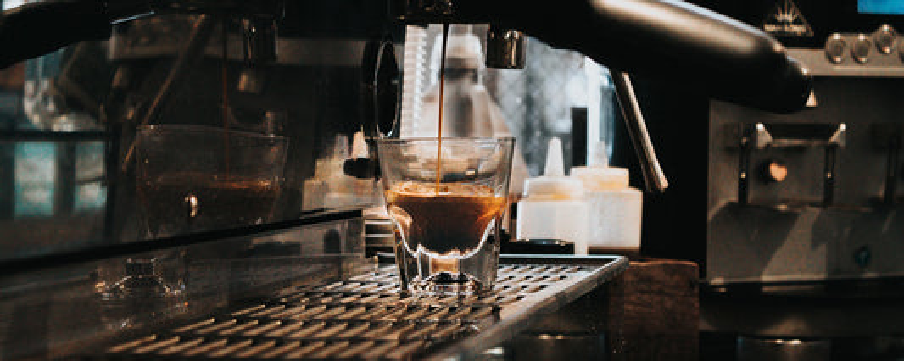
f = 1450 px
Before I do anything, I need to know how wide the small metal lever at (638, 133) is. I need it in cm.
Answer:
1.0 centimeters
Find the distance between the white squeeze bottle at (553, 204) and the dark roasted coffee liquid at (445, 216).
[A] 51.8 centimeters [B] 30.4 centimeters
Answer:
[A] 51.8 centimeters
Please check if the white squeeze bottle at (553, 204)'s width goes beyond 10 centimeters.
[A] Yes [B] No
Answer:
[B] No
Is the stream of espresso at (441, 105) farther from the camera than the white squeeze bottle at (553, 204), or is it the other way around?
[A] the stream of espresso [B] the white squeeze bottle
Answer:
[B] the white squeeze bottle
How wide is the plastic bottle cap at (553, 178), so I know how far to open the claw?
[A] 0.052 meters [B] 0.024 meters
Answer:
[A] 0.052 meters
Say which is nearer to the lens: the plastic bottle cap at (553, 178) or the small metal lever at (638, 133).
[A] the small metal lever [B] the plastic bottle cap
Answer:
[A] the small metal lever
